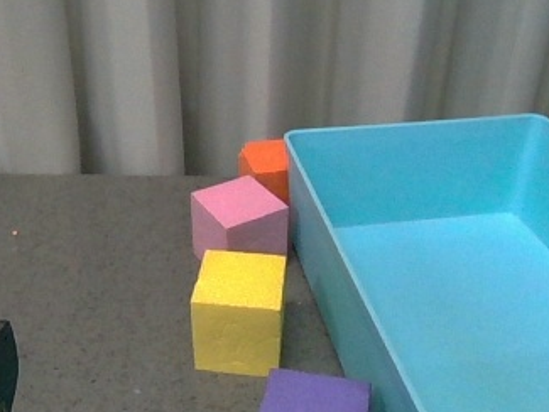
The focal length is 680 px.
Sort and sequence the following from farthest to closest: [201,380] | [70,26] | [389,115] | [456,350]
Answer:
[389,115] > [70,26] > [456,350] > [201,380]

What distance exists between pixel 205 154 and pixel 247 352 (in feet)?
1.101

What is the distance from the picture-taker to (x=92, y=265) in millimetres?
568

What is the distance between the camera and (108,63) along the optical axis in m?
0.654

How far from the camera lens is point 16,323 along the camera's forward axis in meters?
0.503

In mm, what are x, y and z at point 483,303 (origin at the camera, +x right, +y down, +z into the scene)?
(164, 76, 545)

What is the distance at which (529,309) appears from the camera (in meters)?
0.539

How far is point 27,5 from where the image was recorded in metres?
0.605

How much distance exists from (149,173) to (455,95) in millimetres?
336

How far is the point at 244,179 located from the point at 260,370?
176mm

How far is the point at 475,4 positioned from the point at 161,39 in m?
0.313

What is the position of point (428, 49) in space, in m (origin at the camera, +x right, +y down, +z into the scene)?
(0.149, -0.153, 0.665)

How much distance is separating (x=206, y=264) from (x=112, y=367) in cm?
9.9

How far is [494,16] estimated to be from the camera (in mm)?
675

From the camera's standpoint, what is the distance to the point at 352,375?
1.469 feet

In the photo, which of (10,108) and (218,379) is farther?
(10,108)

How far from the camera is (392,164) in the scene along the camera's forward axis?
24.17 inches

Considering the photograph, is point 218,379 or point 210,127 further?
point 210,127

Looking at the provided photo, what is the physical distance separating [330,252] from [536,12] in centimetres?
34.9

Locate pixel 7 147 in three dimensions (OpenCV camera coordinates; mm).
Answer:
(-279, -61, 684)

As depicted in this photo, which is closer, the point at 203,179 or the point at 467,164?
the point at 467,164

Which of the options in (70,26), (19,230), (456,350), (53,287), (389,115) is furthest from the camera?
(389,115)

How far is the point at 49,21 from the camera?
62.3 cm
